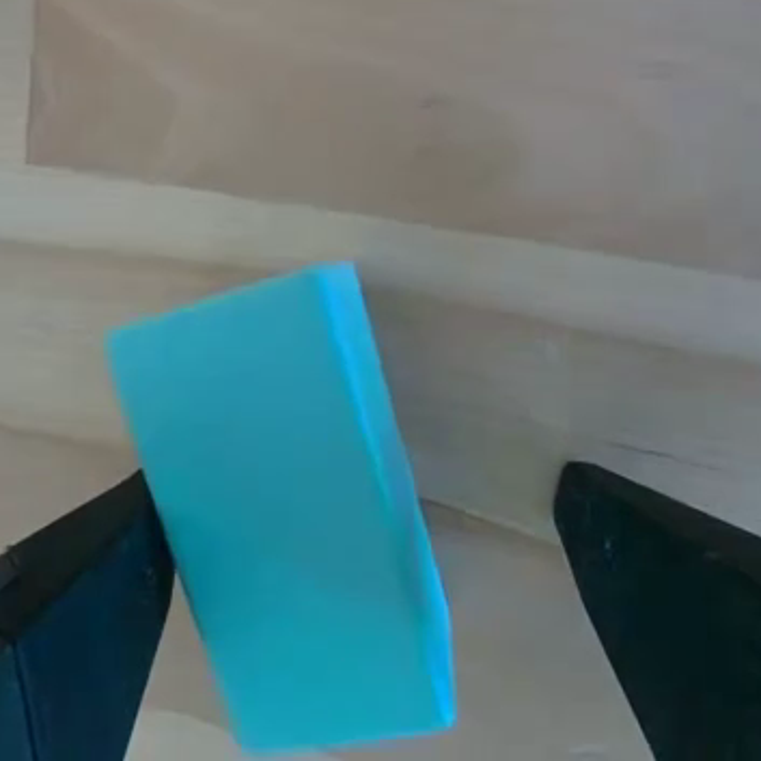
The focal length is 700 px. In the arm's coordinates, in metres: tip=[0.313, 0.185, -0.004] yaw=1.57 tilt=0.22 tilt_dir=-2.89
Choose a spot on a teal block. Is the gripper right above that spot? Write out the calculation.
Teal block: pixel (253, 391)
Where the gripper would land: (364, 501)
Gap right in the image ≈ -0.015 m
Gap up in the image ≈ 0.021 m
Image right, in the arm's axes = (cos(yaw), sin(yaw)) = (cos(1.57), sin(1.57)) = (0.001, 1.000)
Image up, in the arm's axes = (-sin(yaw), cos(yaw)) = (-1.000, 0.001)
Move = gap right × image right + gap up × image up = -0.015 × (0.001, 1.000) + 0.021 × (-1.000, 0.001) = (-0.021, -0.015) m
New position = tip + move = (0.313, 0.185) + (-0.021, -0.015) = (0.292, 0.170) m
Distance to move = √((-0.021)² + (-0.015)²) = 0.026 m
Lined up (within 0.02 m)? 0.026 ≥ 0.02, so no
